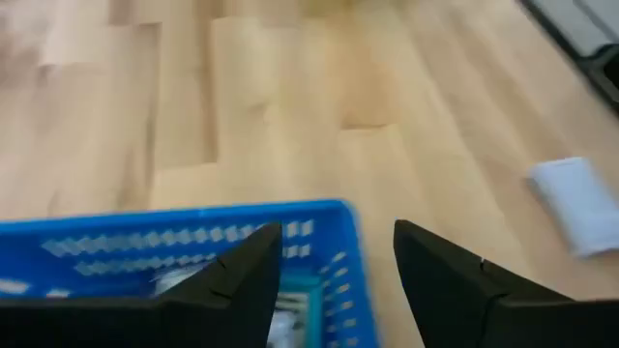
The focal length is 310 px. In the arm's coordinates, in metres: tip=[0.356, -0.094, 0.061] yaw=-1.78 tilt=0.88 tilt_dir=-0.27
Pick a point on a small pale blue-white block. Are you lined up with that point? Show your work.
Small pale blue-white block: pixel (568, 184)
Going straight down, the gripper lands at: (326, 265)
Error right in the picture ≈ 0.159 m
Error up in the picture ≈ 0.056 m
Picture right, in the arm's axes = (cos(yaw), sin(yaw)) = (cos(-1.78), sin(-1.78)) = (-0.208, -0.978)
Picture up, in the arm's axes = (-sin(yaw), cos(yaw)) = (0.978, -0.208)
Move = error right * picture right + error up * picture up = 0.159 * (-0.208, -0.978) + 0.056 * (0.978, -0.208) = (0.022, -0.167) m
New position = tip + move = (0.356, -0.094) + (0.022, -0.167) = (0.378, -0.261) m
Distance to move = sqrt(0.022^2 + (-0.167)^2) = 0.168 m
Lined up (within 0.02 m)? 0.168 >= 0.02, so no
